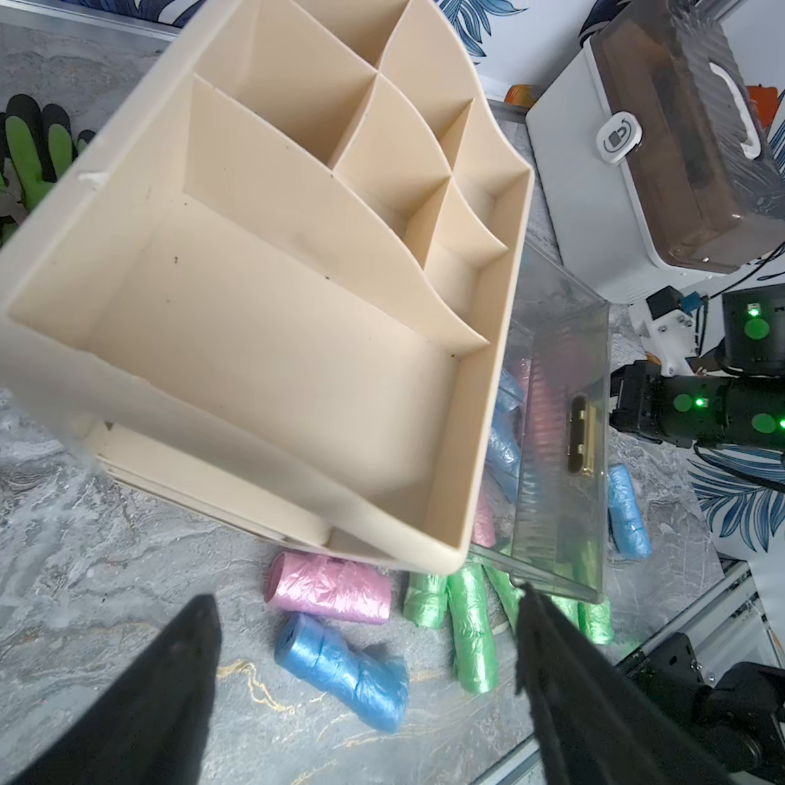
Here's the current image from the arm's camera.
For a student exercise: find the displacement, in the gripper frame, from the fingertips to the organizer at (240,309). Reply in plain English.
To touch the organizer at (240,309), the robot must shift its gripper 2 inches left, 1 inch up and 4 inches forward.
The distance from the gripper fingertips to the pink roll at (314,584) is what? Reply in plain English.
The separation between the fingertips and the pink roll at (314,584) measures 11 inches.
